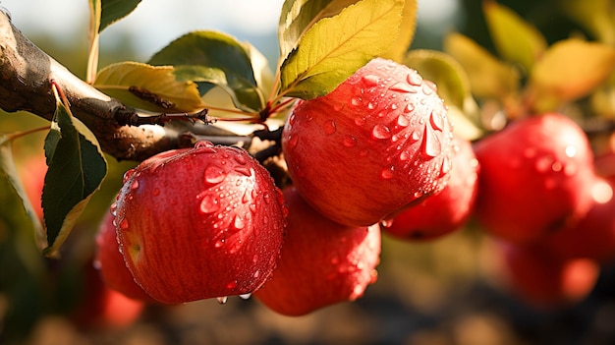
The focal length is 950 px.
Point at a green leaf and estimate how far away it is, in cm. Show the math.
Pixel: (68, 176)
Edges: (52, 255), (76, 119)
Span in the image = √((76 - 52)² + (255 - 119)²) = 138 px
Physical span ≈ 6.2 cm
Distance = focal length × physical span / span in the image = 950 × 6.2 / 138 = 42.7 cm
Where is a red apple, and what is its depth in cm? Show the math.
Pixel: (199, 224)
Edges: (117, 232), (284, 212)
Span in the image = √((284 - 117)² + (232 - 212)²) = 168 px
Physical span ≈ 7.5 cm
Distance = focal length × physical span / span in the image = 950 × 7.5 / 168 = 42.4 cm
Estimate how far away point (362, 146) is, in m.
0.446
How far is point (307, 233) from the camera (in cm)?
49.6
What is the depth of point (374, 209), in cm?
45.4
